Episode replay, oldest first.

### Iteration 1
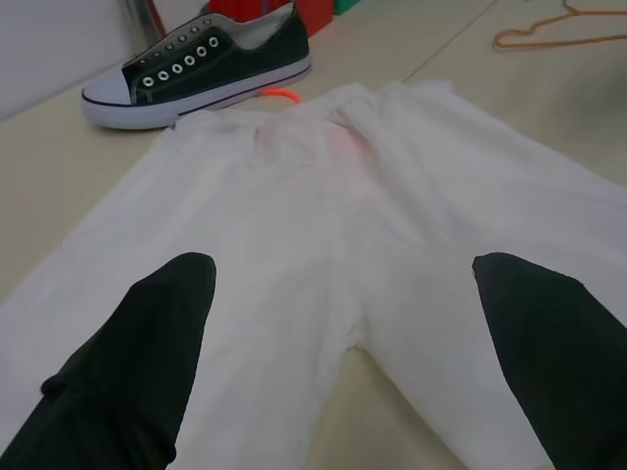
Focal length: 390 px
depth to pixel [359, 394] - 19.8cm.
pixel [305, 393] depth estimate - 20.1cm.
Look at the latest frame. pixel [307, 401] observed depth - 19.8cm.

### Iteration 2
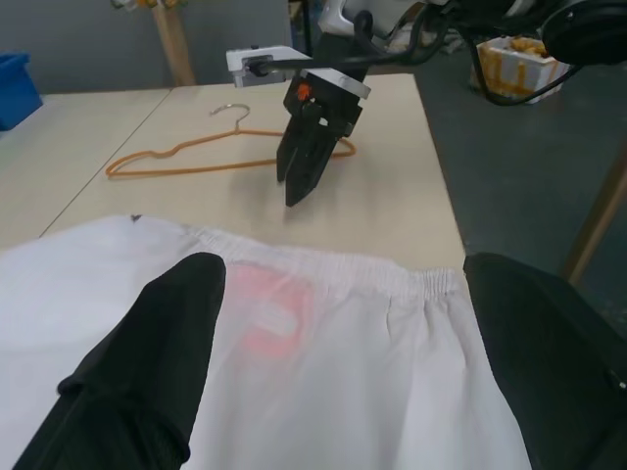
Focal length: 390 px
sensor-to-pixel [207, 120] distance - 53.0cm.
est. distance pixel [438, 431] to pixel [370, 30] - 27.3cm.
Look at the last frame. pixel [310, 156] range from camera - 32.1cm.

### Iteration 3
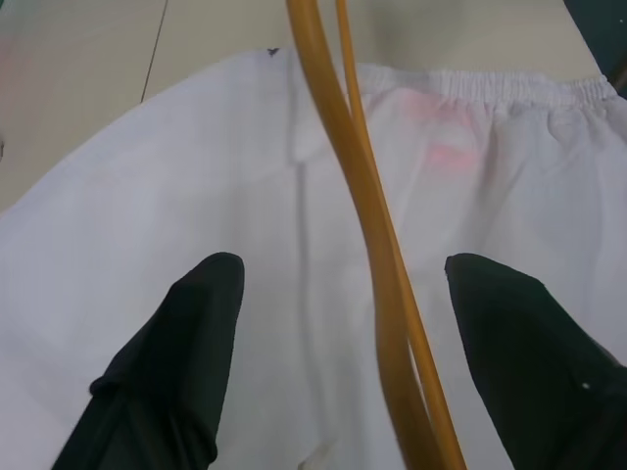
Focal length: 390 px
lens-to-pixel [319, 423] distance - 18.4cm.

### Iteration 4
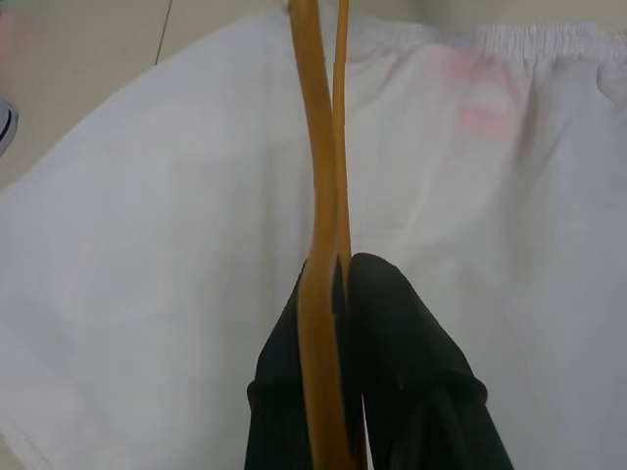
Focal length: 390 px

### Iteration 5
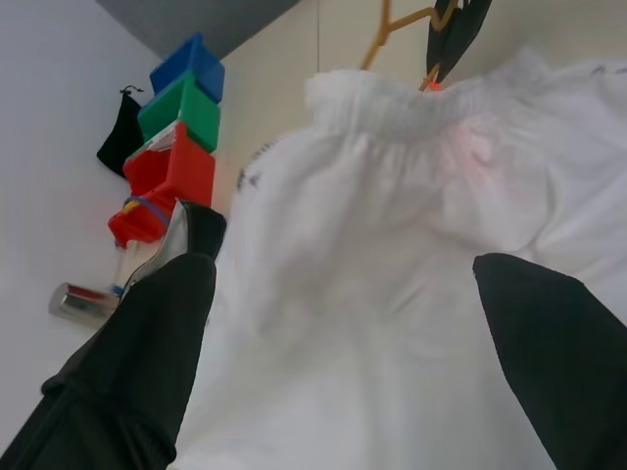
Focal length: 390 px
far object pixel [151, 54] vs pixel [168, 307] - Pixel [151, 54].

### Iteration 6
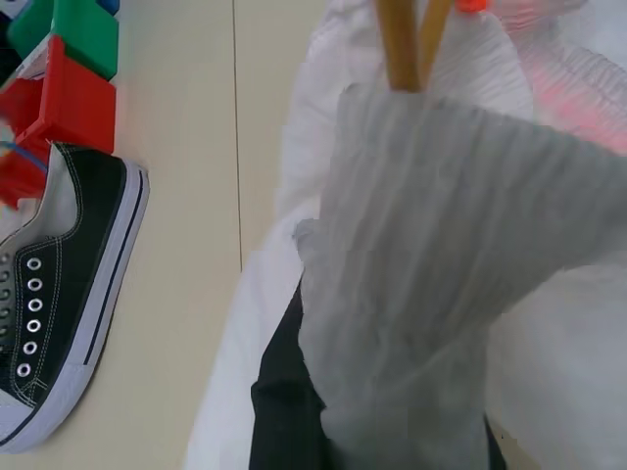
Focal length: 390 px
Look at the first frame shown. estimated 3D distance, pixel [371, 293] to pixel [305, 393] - 7.2cm.
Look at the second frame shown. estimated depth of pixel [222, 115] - 53.9cm.
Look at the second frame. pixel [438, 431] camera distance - 18.7cm.
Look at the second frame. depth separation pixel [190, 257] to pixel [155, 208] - 28.0cm.
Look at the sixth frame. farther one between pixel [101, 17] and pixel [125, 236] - Pixel [101, 17].
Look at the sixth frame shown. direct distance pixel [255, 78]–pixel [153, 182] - 13.7cm.
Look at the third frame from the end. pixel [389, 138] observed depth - 23.4cm.
